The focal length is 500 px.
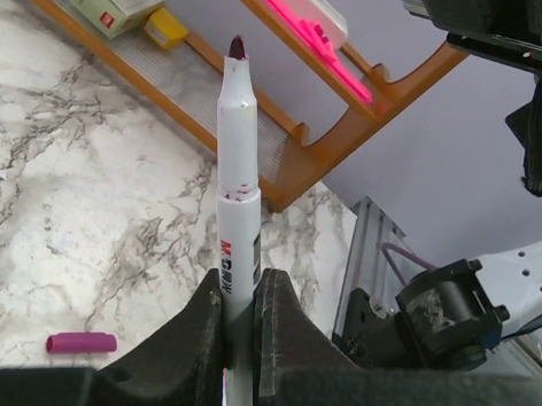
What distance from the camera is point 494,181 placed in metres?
0.71

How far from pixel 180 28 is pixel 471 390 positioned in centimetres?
62.1

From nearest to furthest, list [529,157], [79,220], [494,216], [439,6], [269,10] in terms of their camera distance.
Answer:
[439,6] < [529,157] < [79,220] < [269,10] < [494,216]

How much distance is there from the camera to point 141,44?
21.89 inches

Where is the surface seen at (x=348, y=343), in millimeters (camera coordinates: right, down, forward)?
(79, 143, 501)

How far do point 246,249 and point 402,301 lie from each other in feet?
1.23

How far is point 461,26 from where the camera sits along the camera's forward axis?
0.433 ft

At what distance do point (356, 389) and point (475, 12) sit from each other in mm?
115

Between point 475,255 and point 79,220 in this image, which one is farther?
point 475,255

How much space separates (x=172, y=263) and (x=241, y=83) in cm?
32.8

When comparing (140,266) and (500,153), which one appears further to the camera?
(500,153)

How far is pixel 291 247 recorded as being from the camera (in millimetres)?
550

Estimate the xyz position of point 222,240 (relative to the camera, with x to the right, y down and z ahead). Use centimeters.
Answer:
(-1.1, 0.8, 11.2)

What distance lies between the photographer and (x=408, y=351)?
1.472ft

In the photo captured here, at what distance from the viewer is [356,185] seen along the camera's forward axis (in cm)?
75.5

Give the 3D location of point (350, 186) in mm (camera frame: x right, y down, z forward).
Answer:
(121, -25, 757)

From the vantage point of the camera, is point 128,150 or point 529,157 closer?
point 529,157

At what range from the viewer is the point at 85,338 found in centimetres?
30.5

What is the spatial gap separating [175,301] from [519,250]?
29.5 cm

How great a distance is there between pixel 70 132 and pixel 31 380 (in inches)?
16.55

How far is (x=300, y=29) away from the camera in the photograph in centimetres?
47.3

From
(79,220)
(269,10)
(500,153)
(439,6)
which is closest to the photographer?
(439,6)

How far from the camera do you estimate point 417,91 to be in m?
0.45
